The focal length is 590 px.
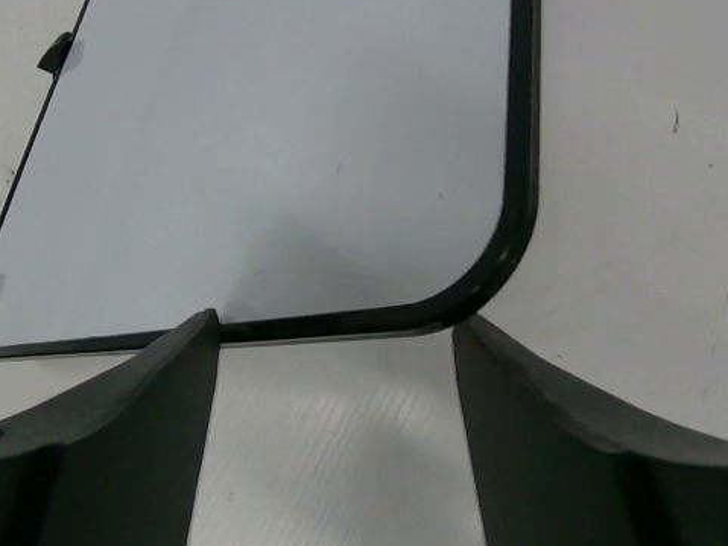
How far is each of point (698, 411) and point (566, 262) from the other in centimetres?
9.2

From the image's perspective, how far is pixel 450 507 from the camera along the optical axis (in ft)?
0.94

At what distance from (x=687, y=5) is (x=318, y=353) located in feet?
0.95

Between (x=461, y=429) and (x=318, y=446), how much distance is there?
0.07m

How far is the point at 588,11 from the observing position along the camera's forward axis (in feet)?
1.14

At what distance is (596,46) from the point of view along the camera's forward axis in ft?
1.11

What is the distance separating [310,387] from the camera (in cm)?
31.0

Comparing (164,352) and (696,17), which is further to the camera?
(696,17)

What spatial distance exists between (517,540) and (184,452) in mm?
66

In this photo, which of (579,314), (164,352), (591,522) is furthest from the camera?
(579,314)

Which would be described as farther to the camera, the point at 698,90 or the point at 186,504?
the point at 698,90

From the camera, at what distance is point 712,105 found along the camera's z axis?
1.063 ft

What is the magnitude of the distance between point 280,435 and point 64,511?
0.24 m

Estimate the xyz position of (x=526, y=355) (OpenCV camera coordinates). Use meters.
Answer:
(0.030, 0.015, 0.113)

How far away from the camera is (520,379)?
0.325ft

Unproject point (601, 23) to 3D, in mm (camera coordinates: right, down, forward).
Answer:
(137, -145, 344)

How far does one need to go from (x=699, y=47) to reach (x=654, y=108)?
4.7cm

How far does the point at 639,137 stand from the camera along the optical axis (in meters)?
0.32

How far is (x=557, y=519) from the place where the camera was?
81 mm

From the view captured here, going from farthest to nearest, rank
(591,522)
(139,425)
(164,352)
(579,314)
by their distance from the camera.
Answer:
(579,314)
(164,352)
(139,425)
(591,522)

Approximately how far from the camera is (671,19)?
0.34 metres

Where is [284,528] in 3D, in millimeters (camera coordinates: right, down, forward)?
(-39, 126, 294)

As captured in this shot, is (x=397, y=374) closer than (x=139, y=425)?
No
